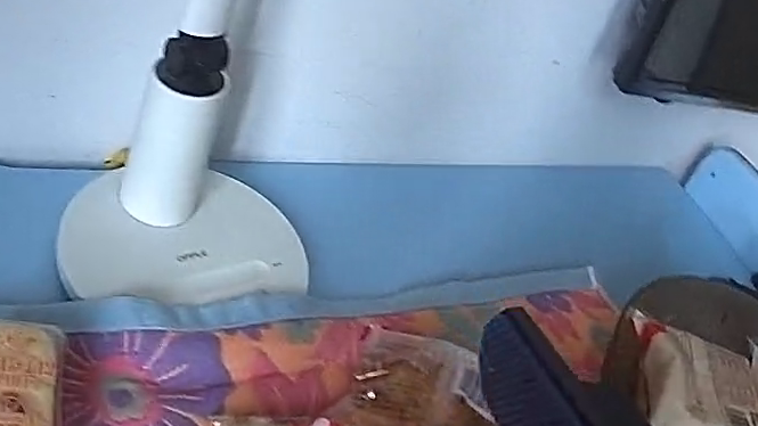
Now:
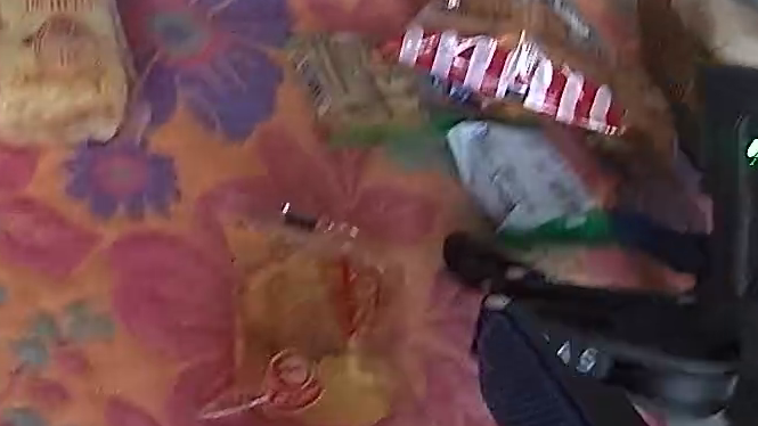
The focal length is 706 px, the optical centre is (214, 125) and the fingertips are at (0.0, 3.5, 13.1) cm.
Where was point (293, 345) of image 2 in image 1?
out of view
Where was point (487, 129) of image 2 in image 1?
out of view
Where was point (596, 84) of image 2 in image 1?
out of view
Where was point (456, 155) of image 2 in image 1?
out of view
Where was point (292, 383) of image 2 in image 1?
out of view
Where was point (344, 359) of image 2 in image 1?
out of view
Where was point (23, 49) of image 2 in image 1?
out of view
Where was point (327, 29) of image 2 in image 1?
[251, 408]
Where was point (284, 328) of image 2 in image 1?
out of view
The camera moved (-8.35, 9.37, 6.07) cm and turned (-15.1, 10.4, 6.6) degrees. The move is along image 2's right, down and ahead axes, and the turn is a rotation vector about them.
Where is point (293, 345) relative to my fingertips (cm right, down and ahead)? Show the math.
In image 1: out of view, so can't triangulate
Depth ≈ 18.9 cm
Right of the camera ≈ 2.2 cm
Down from the camera ≈ 6.1 cm
From the fingertips = (right, down, depth) − fingertips = (2.2, 6.1, 18.9) − (0.0, 3.5, 13.1) = (2.2, 2.6, 5.8) cm
Is that point where the fingertips would close? no
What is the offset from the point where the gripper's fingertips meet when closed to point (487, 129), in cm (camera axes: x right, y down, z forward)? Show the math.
In image 1: out of view, so can't triangulate
Depth ≈ 29.0 cm
Right of the camera ≈ 11.8 cm
Down from the camera ≈ 0.2 cm
From the fingertips = (right, down, depth) − fingertips = (11.8, 0.2, 29.0) − (0.0, 3.5, 13.1) = (11.8, -3.3, 15.9) cm
Is that point where the fingertips would close? no
